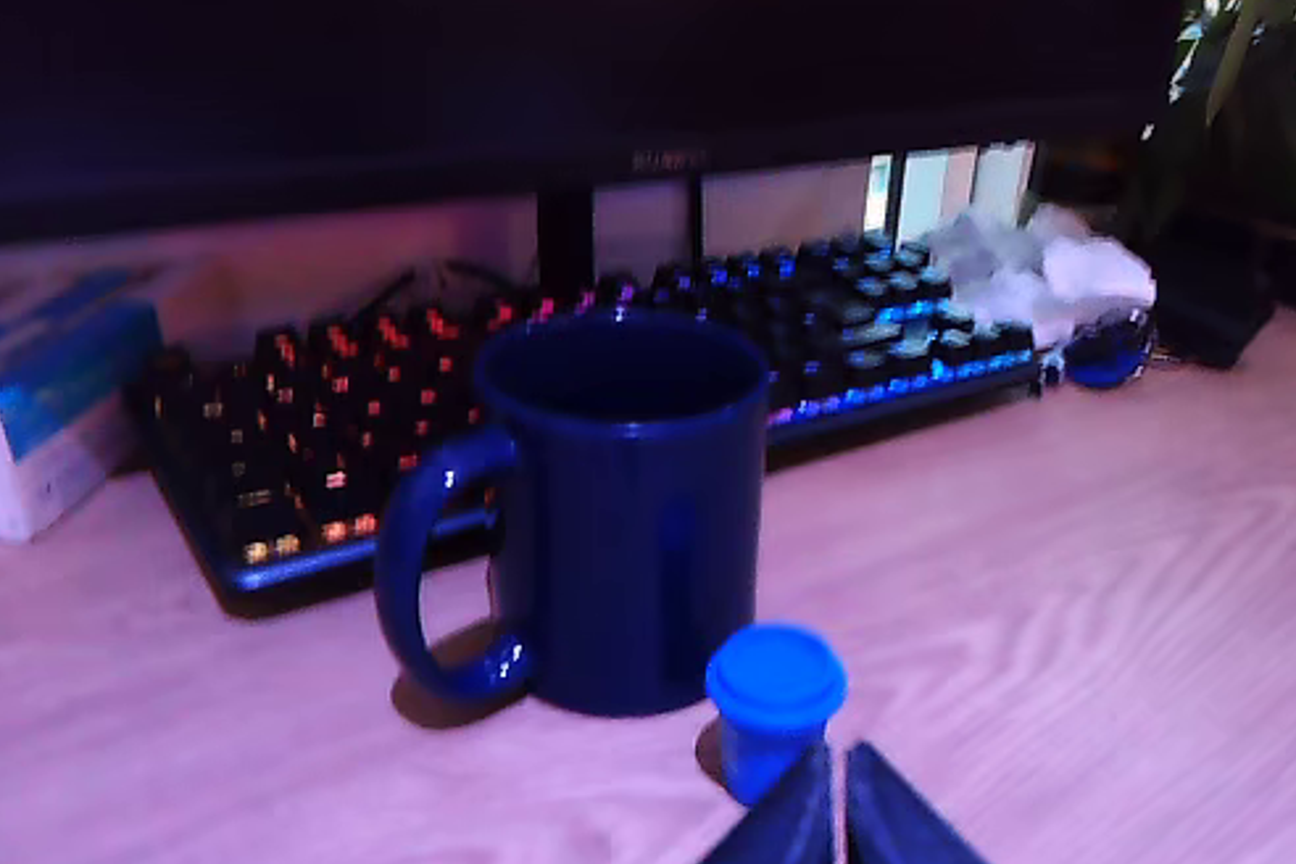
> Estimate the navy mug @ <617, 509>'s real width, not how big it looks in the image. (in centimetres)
10.3 centimetres
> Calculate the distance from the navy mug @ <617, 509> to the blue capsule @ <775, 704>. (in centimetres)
6.5 centimetres
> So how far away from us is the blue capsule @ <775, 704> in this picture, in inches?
11.7 inches
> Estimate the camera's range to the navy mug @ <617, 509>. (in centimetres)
30.9 centimetres
